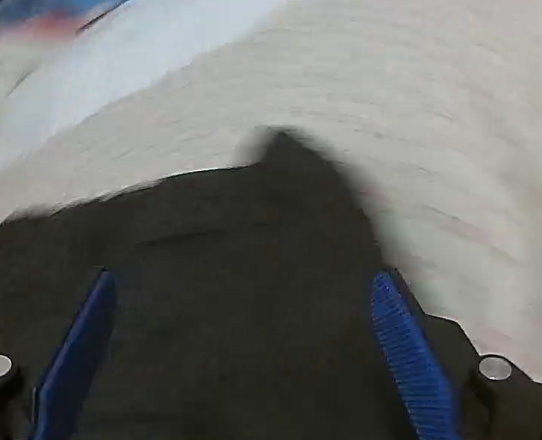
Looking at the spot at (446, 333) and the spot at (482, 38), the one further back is the spot at (482, 38).
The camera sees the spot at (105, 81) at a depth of 77.7 cm.
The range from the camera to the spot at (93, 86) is 78.2 cm.
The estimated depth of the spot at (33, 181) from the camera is 65.3 cm.
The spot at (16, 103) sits 84.0 cm from the camera.
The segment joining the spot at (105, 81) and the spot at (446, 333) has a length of 81.4 cm.
